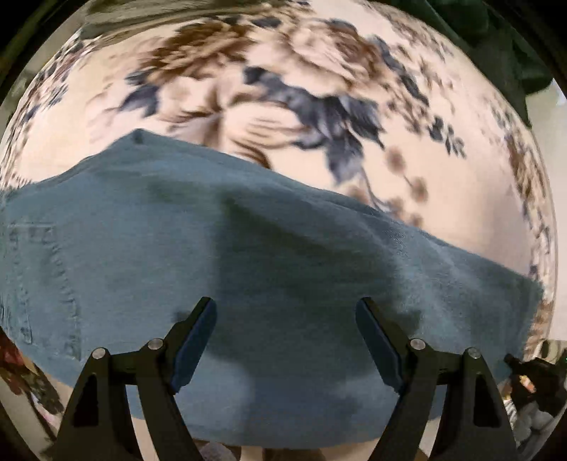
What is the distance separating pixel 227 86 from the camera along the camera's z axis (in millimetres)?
148

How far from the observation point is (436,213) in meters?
0.159

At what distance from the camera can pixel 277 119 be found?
0.149 meters

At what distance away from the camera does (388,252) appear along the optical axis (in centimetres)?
14.0

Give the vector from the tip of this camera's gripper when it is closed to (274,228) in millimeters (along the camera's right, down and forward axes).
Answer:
(-8, -42, 4)

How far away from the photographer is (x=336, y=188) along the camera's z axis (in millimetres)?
150

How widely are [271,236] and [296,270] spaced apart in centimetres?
2.6

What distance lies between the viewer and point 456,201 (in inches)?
6.43

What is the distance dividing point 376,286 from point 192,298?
0.121 meters

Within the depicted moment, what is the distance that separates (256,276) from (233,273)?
0.014 metres

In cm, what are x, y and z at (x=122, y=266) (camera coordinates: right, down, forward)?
(-11.5, 1.8, 11.8)

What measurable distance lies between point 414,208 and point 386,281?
6.9 cm

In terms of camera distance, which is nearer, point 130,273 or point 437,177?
point 130,273

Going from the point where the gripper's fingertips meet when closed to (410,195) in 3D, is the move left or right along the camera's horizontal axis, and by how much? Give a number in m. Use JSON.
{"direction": "right", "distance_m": 0.104}

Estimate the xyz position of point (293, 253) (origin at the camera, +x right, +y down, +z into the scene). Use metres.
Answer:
(0.004, 0.008, 0.134)

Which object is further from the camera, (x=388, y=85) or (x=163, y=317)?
(x=388, y=85)

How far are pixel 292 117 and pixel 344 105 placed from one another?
53 mm

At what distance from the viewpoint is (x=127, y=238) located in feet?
0.398

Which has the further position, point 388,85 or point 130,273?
point 388,85

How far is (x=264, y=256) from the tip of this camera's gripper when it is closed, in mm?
28

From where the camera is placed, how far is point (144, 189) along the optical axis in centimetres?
12.6

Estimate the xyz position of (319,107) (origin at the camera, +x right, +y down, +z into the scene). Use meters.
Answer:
(0.028, -0.112, 0.155)

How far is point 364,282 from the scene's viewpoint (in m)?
0.136

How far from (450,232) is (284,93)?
195 millimetres

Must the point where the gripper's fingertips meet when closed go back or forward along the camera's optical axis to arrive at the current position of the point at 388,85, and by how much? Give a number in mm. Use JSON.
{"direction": "forward", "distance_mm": 39}
